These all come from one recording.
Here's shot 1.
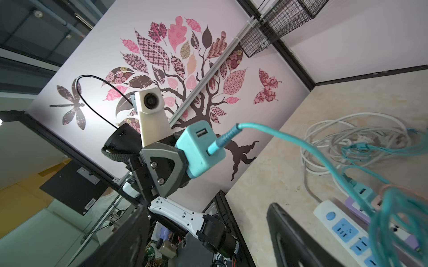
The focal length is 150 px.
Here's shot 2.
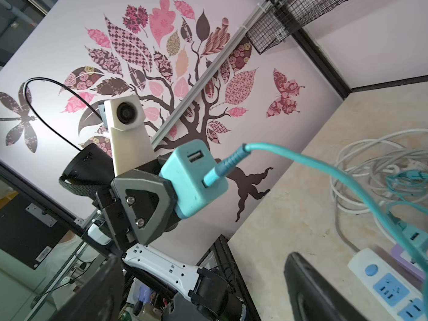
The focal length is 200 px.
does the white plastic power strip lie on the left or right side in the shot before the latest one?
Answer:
right
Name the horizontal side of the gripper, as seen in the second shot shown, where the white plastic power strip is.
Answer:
right
